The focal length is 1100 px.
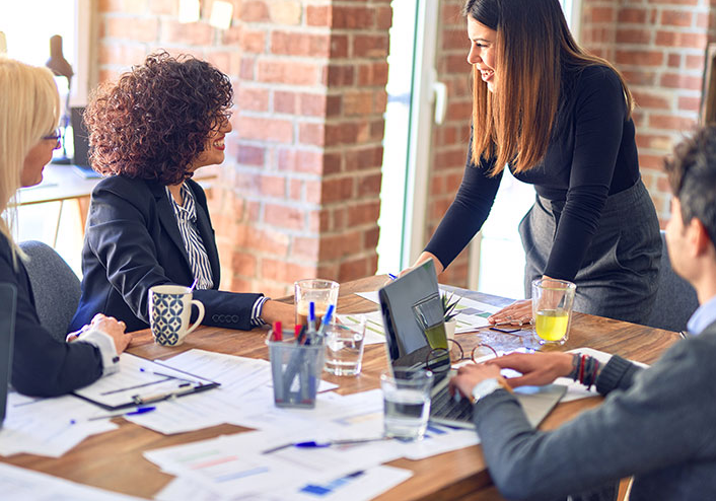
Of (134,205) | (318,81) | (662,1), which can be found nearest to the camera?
(134,205)

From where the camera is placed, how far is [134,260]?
209cm

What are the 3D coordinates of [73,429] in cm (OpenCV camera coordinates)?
(-40, 25, 153)

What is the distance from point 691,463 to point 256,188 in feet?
7.96

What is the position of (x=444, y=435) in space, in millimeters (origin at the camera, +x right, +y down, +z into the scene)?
(128, 274, 1624)

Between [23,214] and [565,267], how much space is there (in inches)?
81.0

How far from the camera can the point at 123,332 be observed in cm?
192

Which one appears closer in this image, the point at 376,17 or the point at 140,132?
the point at 140,132

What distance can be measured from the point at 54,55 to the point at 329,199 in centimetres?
98

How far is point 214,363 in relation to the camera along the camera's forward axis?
6.14 ft

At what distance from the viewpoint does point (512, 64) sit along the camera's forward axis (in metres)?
2.42

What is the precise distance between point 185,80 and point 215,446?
103 centimetres

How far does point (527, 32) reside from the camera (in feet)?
7.92

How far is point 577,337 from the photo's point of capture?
222 cm

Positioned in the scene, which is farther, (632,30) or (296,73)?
(632,30)

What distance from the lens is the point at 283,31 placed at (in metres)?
3.46

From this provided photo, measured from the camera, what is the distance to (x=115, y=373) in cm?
179

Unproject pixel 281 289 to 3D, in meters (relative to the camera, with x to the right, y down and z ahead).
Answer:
(-0.25, 0.13, 3.60)

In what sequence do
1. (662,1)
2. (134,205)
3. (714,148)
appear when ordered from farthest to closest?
1. (662,1)
2. (134,205)
3. (714,148)

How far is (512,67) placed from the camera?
242cm

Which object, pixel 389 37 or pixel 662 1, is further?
pixel 662 1

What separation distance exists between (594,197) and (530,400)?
77 centimetres

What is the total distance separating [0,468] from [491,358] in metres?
0.94
